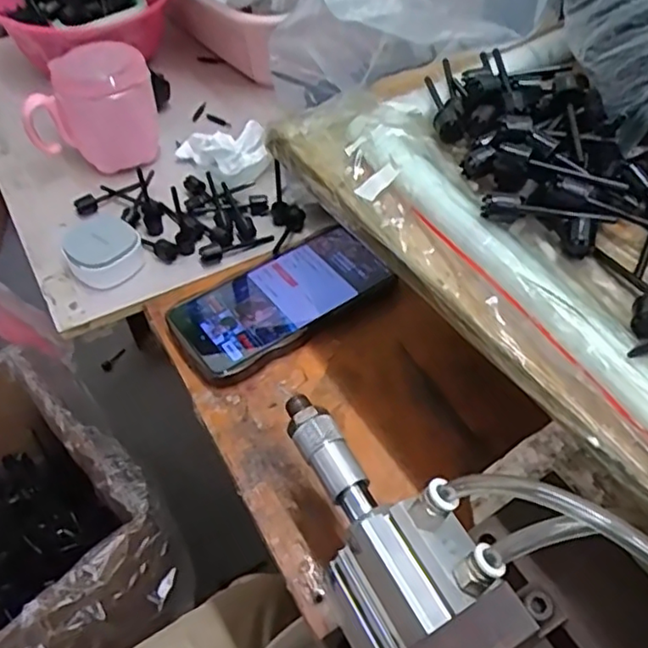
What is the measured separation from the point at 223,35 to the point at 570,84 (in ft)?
1.324

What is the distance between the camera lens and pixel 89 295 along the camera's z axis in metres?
0.484

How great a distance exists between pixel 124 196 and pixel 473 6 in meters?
0.327

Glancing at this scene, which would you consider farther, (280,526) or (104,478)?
(104,478)

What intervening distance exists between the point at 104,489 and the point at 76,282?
297 mm

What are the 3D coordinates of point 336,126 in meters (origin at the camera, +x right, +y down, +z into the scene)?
(0.007, -0.118, 0.374)

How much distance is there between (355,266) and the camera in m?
0.475

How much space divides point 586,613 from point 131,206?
43.6 centimetres

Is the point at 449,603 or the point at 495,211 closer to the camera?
the point at 449,603

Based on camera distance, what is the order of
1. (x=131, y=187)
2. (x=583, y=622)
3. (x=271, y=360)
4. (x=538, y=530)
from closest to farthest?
(x=538, y=530) → (x=583, y=622) → (x=271, y=360) → (x=131, y=187)

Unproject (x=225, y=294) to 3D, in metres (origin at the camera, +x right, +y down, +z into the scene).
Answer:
(-0.073, -0.022, 0.460)

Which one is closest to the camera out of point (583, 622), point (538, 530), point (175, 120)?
point (538, 530)

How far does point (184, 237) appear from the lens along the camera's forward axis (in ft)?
1.661

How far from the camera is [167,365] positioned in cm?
132.8

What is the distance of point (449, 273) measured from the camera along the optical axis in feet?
0.991

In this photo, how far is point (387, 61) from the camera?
1.589ft

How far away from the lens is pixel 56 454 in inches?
34.84

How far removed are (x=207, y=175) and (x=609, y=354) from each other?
0.390 m

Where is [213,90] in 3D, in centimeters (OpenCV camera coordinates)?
(-11.9, -25.2, 67.3)

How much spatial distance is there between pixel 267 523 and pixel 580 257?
0.226 metres

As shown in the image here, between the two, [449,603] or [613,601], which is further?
[613,601]

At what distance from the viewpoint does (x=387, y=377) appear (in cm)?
43.7

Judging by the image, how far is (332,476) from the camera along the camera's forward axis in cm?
30.5
